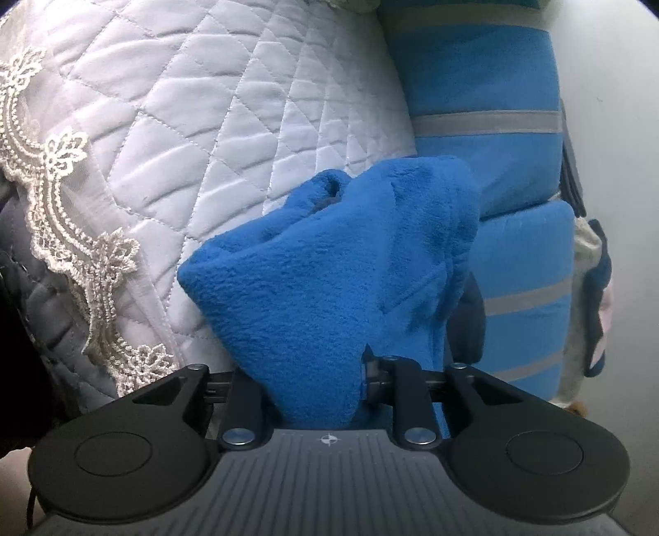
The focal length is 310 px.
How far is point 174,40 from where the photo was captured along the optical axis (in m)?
0.107

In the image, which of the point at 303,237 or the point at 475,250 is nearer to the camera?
the point at 303,237

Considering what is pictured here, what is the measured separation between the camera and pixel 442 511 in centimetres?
3.7

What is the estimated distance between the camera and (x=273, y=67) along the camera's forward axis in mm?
166

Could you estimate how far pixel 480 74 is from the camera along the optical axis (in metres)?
0.382

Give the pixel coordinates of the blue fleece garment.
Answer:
(330, 289)

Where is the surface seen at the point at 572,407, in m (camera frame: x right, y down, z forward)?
(0.852, 0.464, 0.736)

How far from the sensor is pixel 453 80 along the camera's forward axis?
401 mm

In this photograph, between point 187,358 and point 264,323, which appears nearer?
point 264,323

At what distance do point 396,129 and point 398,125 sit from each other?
0.072ft

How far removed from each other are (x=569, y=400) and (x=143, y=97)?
47.19 inches

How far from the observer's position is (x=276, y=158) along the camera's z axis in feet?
0.572

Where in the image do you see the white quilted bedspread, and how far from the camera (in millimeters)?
[185, 124], 122 millimeters

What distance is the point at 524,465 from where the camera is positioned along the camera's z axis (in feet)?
0.141

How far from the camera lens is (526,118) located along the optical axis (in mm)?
407

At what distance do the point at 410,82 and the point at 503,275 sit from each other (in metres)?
0.410

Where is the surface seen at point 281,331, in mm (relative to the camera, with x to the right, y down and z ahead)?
(-14, 17, 89)

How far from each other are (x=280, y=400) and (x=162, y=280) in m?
0.076

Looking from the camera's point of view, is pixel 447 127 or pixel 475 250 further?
pixel 475 250
